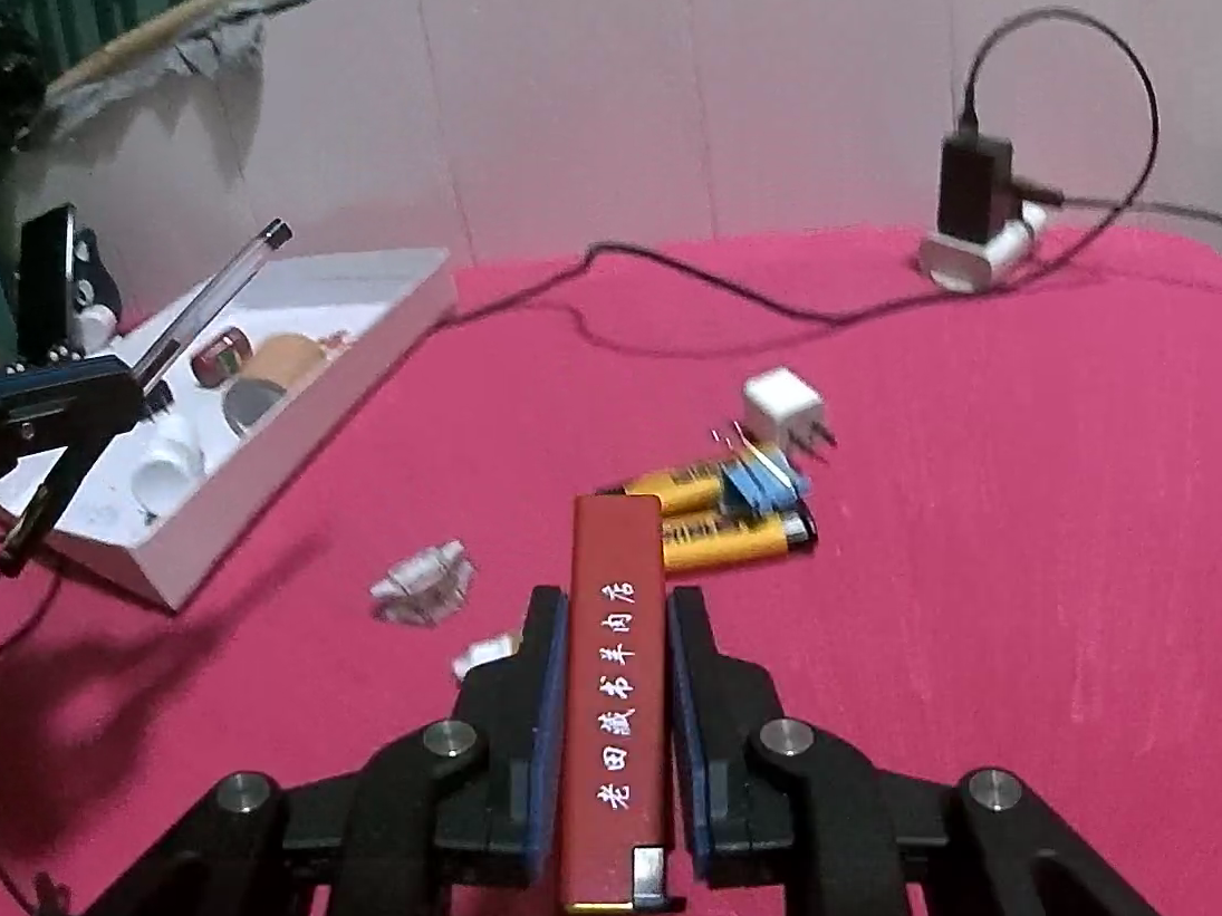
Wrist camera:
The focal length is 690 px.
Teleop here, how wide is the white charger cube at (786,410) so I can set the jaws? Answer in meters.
The estimated width of the white charger cube at (786,410) is 0.035 meters.
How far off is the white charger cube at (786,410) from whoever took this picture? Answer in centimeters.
The white charger cube at (786,410) appears at a camera distance of 28.2 centimeters.
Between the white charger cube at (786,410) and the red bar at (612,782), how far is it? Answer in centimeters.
Straight-line distance, the red bar at (612,782) to the white charger cube at (786,410): 21.4 centimeters.
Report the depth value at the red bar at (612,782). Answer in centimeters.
The red bar at (612,782) sits 8.9 centimeters from the camera.
